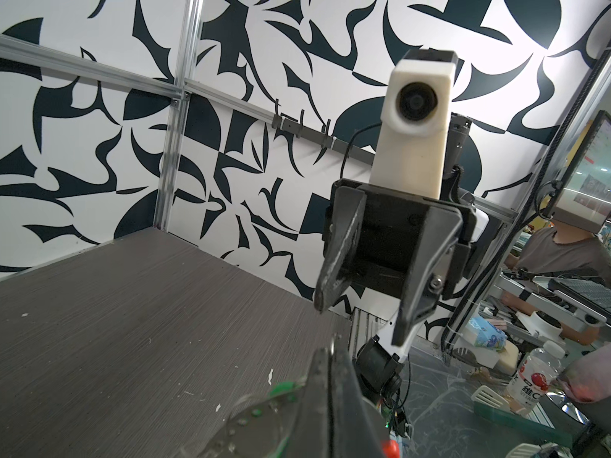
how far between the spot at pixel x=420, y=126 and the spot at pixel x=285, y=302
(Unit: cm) Looks like 69.0 cm.
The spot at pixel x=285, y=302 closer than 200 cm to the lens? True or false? true
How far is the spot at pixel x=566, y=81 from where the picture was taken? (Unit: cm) Close to 54.0 cm.
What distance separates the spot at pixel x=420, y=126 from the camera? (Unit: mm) The spot at pixel x=420, y=126 sits about 144 mm away.
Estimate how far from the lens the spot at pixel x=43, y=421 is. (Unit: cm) It's about 39.9 cm away.
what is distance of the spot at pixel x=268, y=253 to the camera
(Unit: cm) About 88.8 cm.
